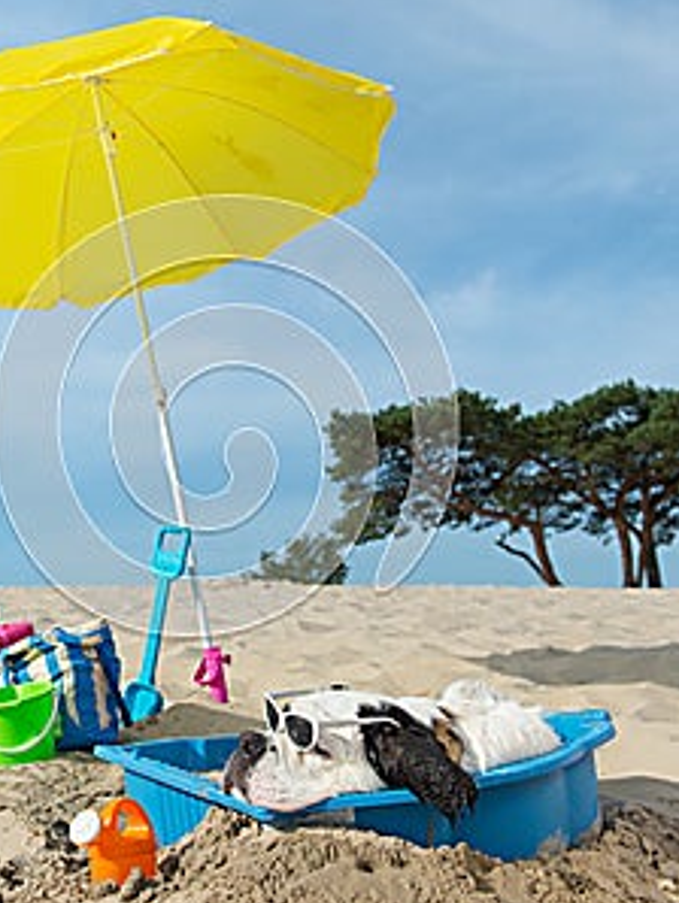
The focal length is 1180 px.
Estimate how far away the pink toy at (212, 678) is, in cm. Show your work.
Endpoints: (218, 645), (215, 702)
Actual size ≈ 19.7 cm
Size in pixels = √((218 - 215)² + (702 - 645)²) = 57 px
Depth = focal length × actual size / size in pixels = 1180 × 19.7 / 57 = 407.8 cm
